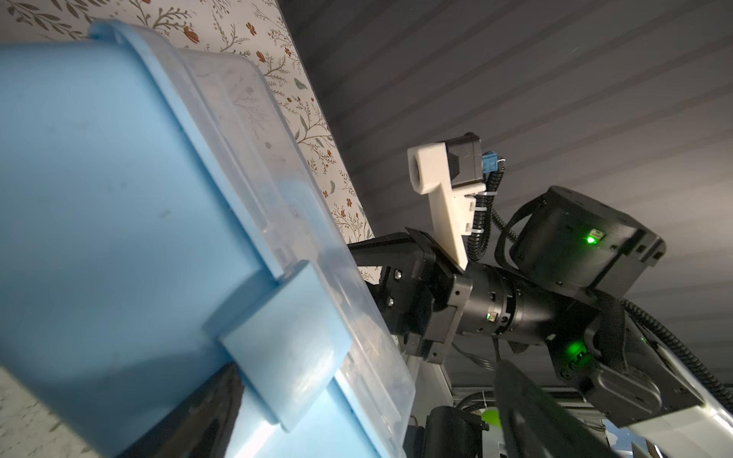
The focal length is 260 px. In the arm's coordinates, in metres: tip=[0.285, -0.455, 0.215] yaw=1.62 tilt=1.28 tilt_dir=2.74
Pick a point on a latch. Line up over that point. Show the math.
Latch: pixel (285, 337)
Spot straight below the gripper: (316, 381)
Error right in the image ≈ -0.017 m
Error up in the image ≈ 0.014 m
Image right, in the arm's axes = (cos(yaw), sin(yaw)) = (cos(1.62), sin(1.62)) = (-0.049, 0.999)
Image up, in the arm's axes = (-sin(yaw), cos(yaw)) = (-0.999, -0.049)
Move = error right · image right + error up · image up = -0.017 · (-0.049, 0.999) + 0.014 · (-0.999, -0.049) = (-0.013, -0.018) m
New position = tip + move = (0.285, -0.455) + (-0.013, -0.018) = (0.272, -0.473) m
Distance to move = √((-0.013)² + (-0.018)²) = 0.022 m
Lined up before the move (within 0.02 m)? 0.022 ≥ 0.02, so no
